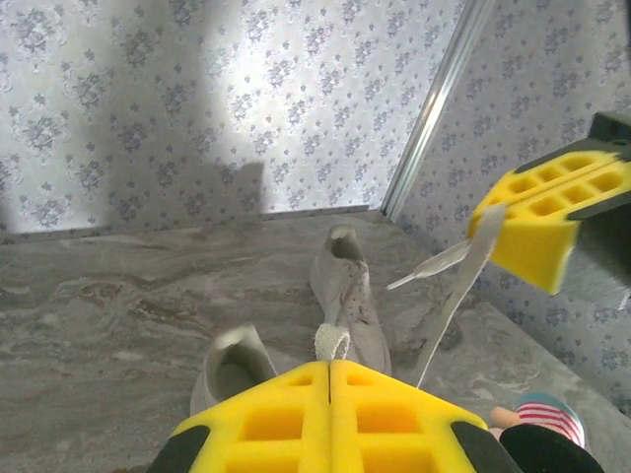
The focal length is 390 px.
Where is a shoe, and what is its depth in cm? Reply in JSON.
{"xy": [338, 276], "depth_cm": 58.7}
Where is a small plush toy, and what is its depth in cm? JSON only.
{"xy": [542, 434], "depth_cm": 45.0}
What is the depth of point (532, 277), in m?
0.158
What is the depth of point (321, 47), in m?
0.693
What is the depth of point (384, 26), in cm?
74.1
